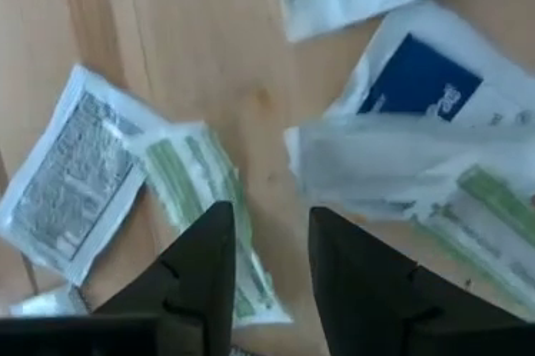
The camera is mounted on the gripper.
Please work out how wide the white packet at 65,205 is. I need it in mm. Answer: 31 mm
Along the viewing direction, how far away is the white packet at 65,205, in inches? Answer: 5.0 in
